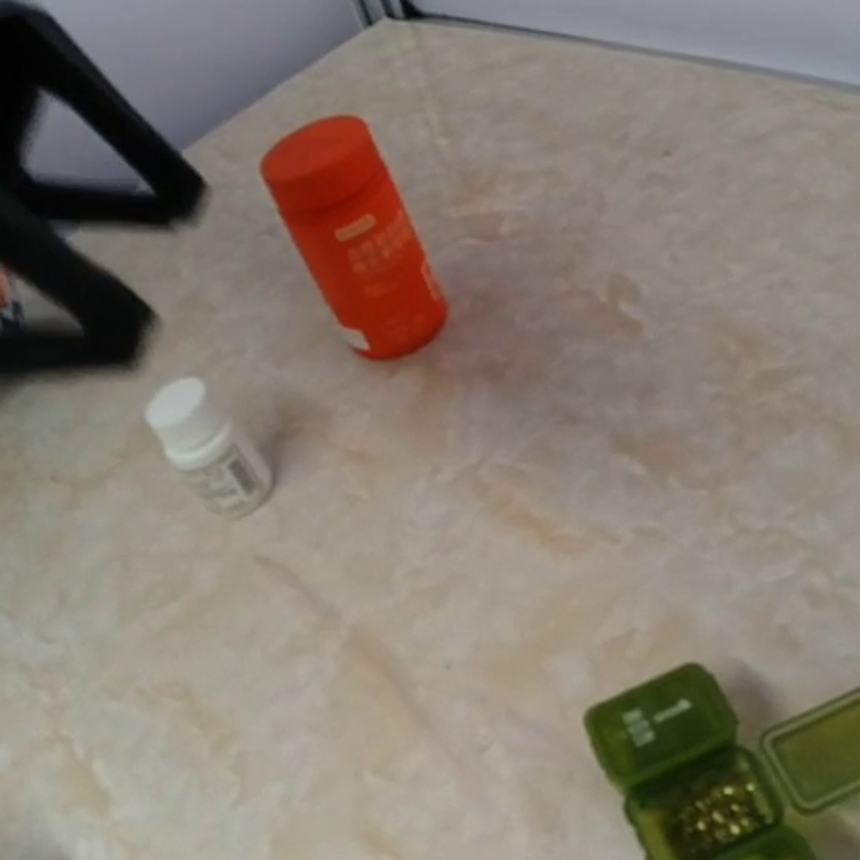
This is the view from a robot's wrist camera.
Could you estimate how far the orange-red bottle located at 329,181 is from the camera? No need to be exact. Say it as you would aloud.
Four hundred seven millimetres
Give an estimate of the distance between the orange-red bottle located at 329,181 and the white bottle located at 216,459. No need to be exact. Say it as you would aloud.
One hundred twenty-seven millimetres
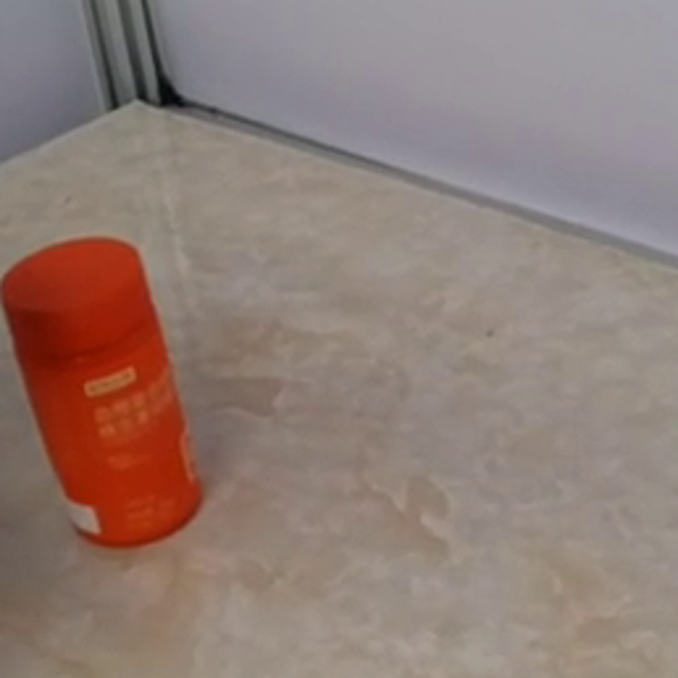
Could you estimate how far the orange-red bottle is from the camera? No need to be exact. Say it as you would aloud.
Four hundred forty-two millimetres
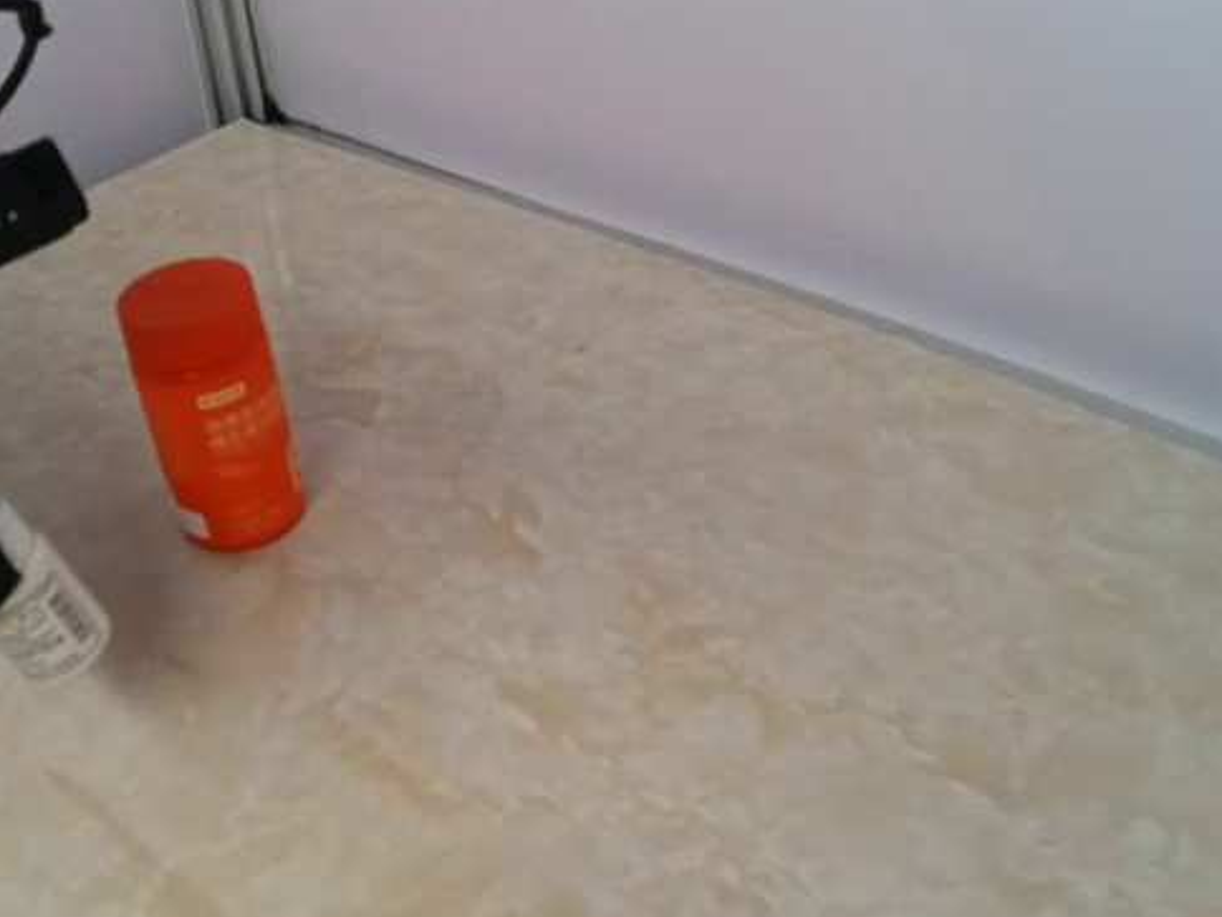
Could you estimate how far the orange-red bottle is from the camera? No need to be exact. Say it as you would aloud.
Four hundred forty-nine millimetres
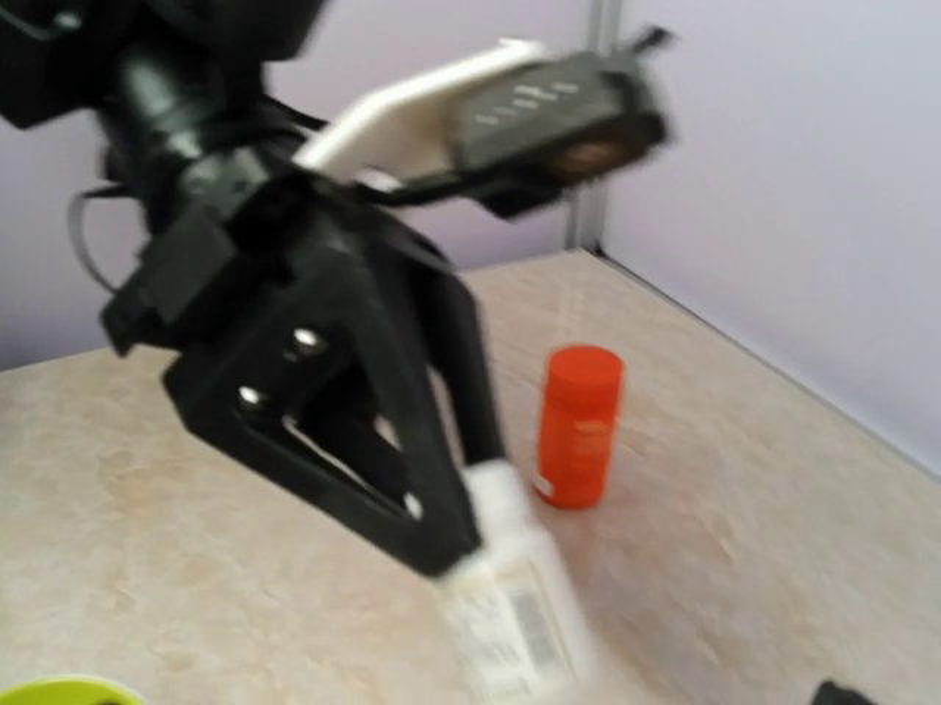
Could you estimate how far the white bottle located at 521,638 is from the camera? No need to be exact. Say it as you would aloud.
One hundred sixty-one millimetres
